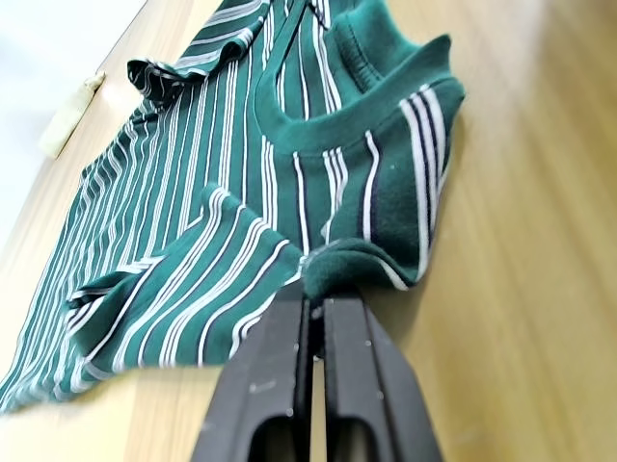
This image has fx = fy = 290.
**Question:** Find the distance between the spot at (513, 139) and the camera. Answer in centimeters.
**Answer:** 10.5 centimeters

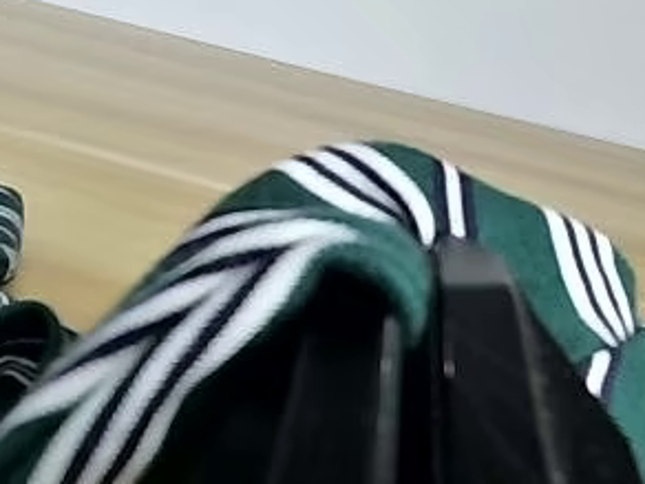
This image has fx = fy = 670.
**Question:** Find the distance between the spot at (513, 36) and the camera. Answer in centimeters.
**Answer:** 59.0 centimeters

